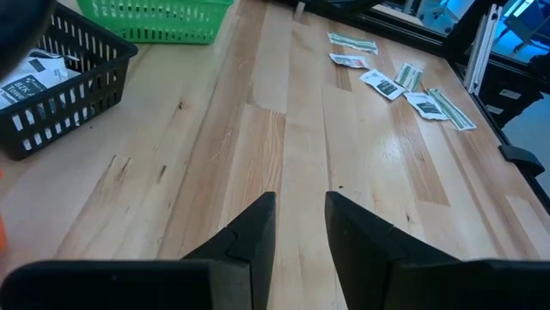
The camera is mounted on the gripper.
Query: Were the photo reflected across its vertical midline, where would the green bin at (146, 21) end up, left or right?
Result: right
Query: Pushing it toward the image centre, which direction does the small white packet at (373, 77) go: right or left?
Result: left
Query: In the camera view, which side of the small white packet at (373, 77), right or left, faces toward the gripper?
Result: left
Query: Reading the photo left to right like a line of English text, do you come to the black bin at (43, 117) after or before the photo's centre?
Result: before
